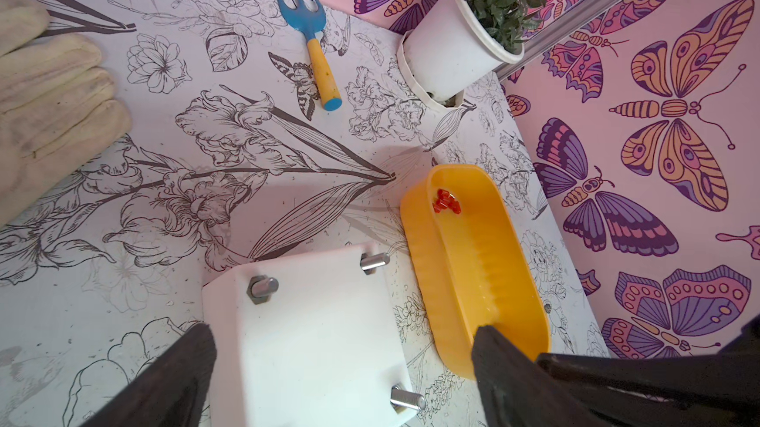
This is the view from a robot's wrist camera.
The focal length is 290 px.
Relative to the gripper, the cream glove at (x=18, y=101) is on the left.
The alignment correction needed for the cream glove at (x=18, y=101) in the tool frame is 24.2 cm to the left and 3.7 cm up.
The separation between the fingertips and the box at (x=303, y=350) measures 8.6 cm.
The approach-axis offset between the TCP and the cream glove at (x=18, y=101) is 15.4 cm.
